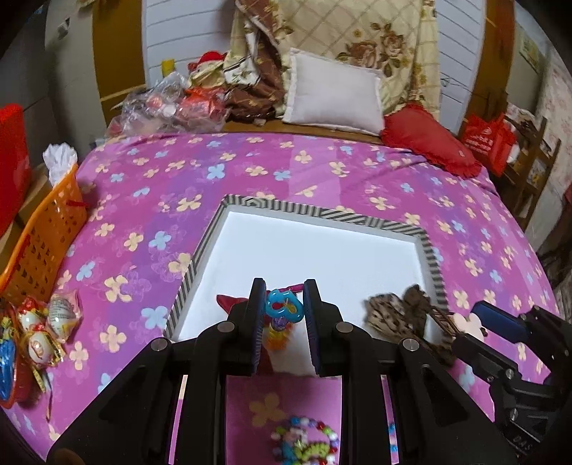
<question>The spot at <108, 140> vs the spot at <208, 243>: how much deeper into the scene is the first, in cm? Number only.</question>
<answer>29.0</answer>
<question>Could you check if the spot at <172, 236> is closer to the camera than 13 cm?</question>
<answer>No.</answer>
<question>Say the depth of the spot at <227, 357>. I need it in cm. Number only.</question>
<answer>6.7</answer>
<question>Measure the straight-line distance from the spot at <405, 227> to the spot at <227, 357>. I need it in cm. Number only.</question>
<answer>33.3</answer>
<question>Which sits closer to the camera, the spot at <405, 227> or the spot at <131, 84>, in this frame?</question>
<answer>spot at <405, 227></answer>
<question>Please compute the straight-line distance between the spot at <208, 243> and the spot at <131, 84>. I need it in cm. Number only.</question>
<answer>110.4</answer>
